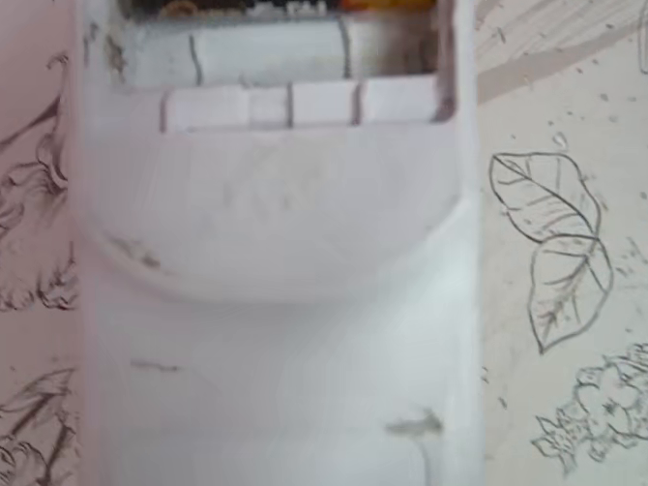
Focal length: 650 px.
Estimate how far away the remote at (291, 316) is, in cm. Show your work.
Real size ≈ 5.3 cm
Edges: (82, 320), (480, 313)
Size in pixels = sqrt((480 - 82)^2 + (320 - 313)^2) = 398 px
Depth = focal length * real size / size in pixels = 650 * 5.3 / 398 = 8.7 cm
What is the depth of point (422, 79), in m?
0.085
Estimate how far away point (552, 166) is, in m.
0.229
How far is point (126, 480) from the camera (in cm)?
8.7
